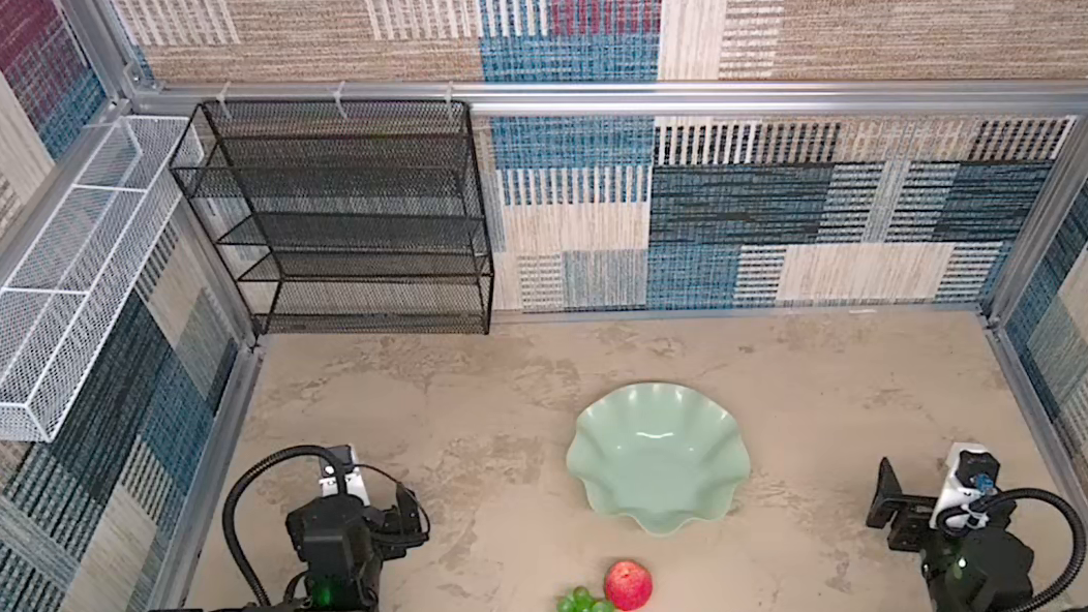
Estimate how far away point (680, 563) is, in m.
0.95
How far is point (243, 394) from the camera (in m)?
1.17
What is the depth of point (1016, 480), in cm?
103.8
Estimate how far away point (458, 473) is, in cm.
105.0
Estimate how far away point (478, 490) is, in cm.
103.5
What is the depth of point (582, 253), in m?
1.19
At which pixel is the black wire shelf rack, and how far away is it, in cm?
(329, 217), 112.9 cm
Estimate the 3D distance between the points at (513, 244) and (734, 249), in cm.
33.5
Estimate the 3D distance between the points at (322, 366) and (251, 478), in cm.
50.0
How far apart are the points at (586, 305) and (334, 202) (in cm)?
40.9
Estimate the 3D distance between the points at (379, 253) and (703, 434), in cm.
55.7
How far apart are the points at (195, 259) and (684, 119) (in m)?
0.72
